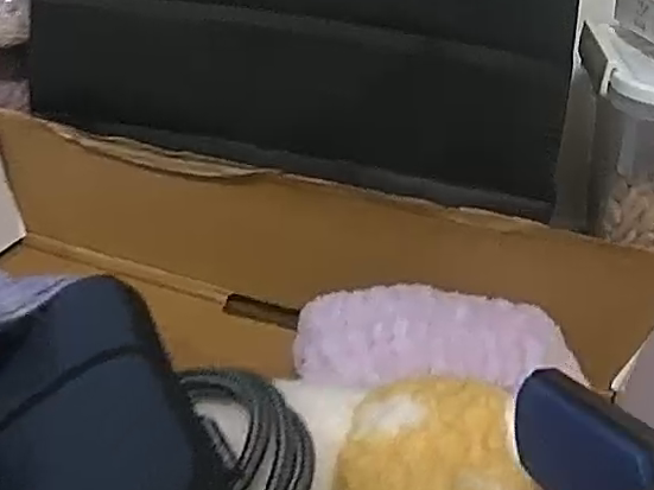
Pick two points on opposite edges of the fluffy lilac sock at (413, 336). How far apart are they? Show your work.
True span: about 9.8 cm
Endpoints: (297, 334), (564, 339)
Apparent span = sqrt((564 - 297)^2 + (339 - 334)^2) = 267 px
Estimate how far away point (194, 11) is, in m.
0.392
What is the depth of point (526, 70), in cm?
33.8
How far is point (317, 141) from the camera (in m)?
0.389
